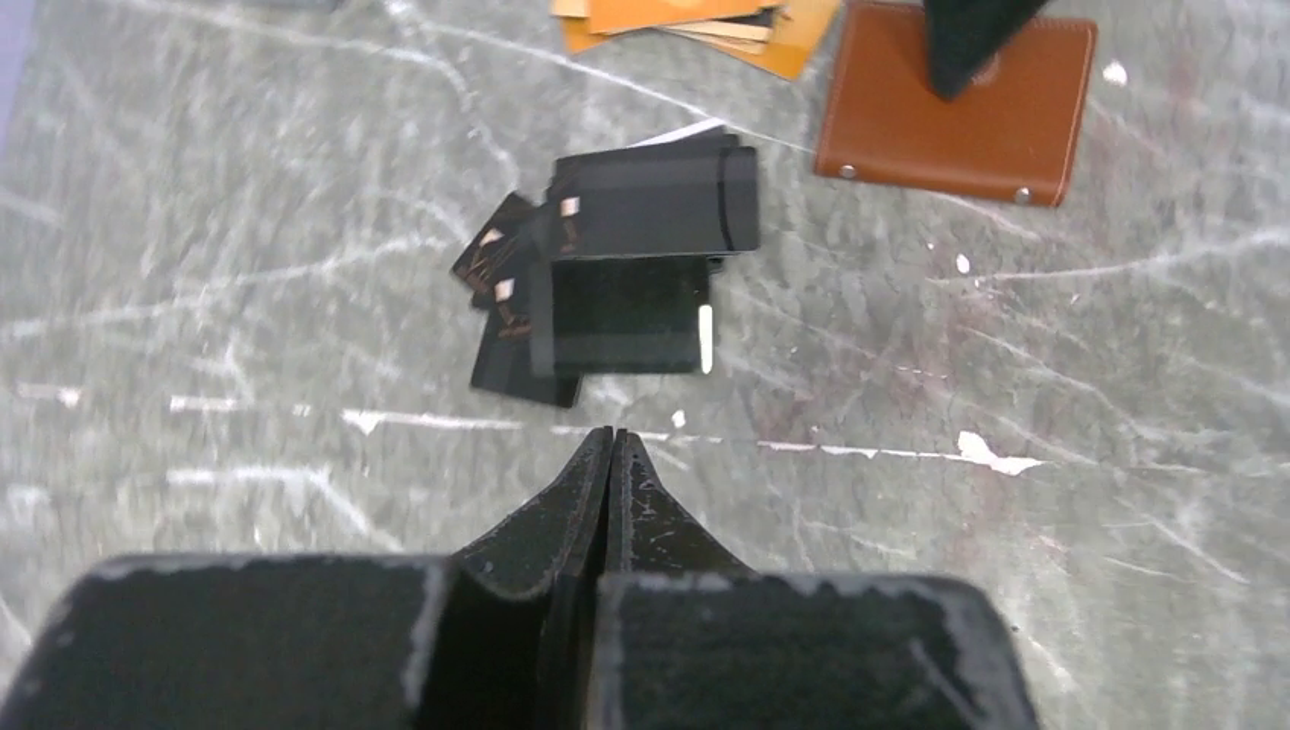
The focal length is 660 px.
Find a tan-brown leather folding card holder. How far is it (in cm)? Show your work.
Pixel: (983, 145)
Opposite edges: (832, 81), (1080, 115)
Span in pixels = √((1080 − 832)² + (115 − 81)²) = 250 px
True span ≈ 10.5 cm
Depth = focal length × true span / span in pixels = 660 × 10.5 / 250 = 27.7 cm
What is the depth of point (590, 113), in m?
0.335
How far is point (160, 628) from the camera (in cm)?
3.2
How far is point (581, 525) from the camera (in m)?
0.090
